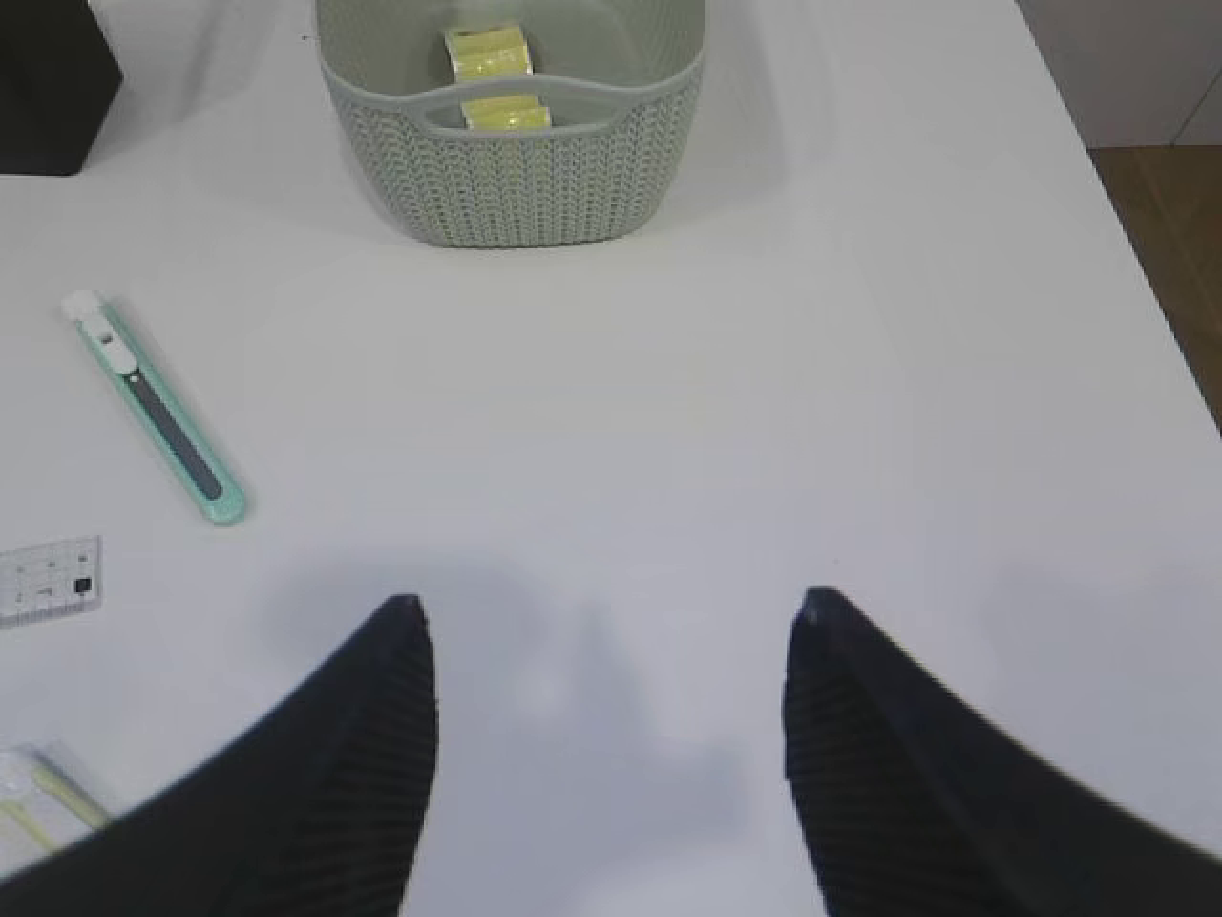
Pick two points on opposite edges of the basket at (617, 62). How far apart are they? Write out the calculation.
True span: about 13.5 cm
Edge pixels: (342, 124), (690, 124)
Span in pixels = 690 - 342 = 348 px
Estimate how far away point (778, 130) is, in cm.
46.6
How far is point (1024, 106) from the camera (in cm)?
48.0
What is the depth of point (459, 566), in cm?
33.8
